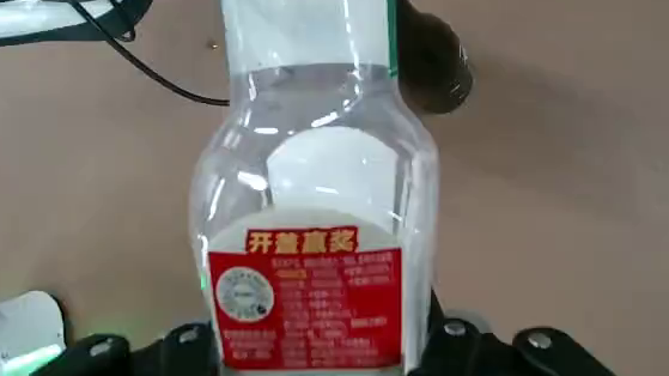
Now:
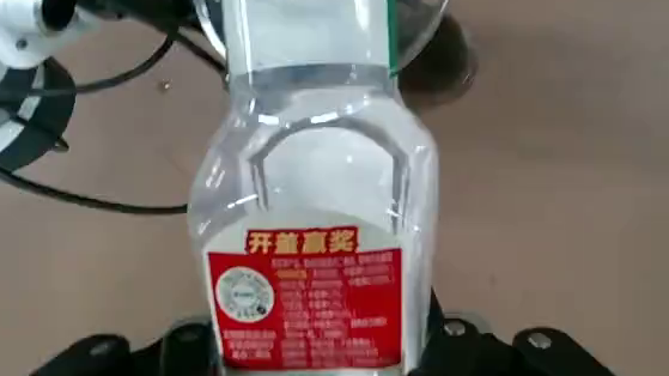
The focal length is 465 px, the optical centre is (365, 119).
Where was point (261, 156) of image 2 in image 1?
moved
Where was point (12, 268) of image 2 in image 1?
[38, 162]
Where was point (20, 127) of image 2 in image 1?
[110, 7]
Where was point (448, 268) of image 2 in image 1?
hidden
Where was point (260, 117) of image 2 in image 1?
moved
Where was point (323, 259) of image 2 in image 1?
moved
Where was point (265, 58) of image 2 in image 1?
moved
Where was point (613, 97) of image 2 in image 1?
[577, 141]
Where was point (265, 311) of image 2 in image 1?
moved
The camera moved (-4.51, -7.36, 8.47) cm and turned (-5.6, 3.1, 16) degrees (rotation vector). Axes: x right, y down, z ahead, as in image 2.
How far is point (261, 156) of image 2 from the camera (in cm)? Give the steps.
Match in image 1: it moved, so can't triangulate
Estimated depth ≈ 9.8 cm
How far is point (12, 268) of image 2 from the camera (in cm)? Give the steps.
Match in image 1: (38, 162)
Lens distortion: small
Without the rotation = (38, 162) rotated by (5.6, -3.1, -16) degrees = (23, 212)
Disparity in y = 212 − 268 = -56 px
Pixels from centre = 212 − 119 = 93 px
Depth = (focal length × move down − pixels from centre × move ahead) / disparity = (465 × (-7.36) − 93 × 8.47) / (-56) = (-3422.4 − 787.71) / (-56) = -4210.11 / (-56) = 75.2 cm
